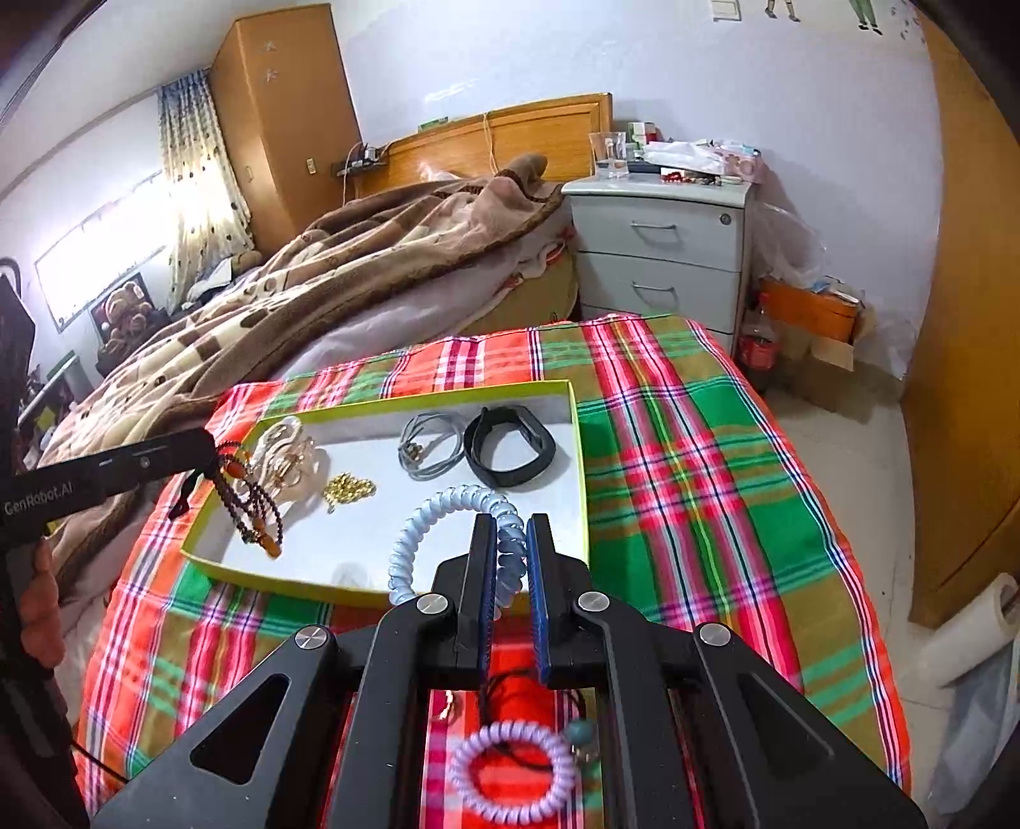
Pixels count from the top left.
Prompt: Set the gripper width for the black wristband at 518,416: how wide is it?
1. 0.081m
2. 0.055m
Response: 2

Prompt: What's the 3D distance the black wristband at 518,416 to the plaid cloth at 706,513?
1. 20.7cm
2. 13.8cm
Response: 2

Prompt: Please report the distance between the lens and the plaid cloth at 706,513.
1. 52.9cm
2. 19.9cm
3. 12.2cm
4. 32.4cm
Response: 2

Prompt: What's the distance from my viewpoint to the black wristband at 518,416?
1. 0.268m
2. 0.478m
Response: 1

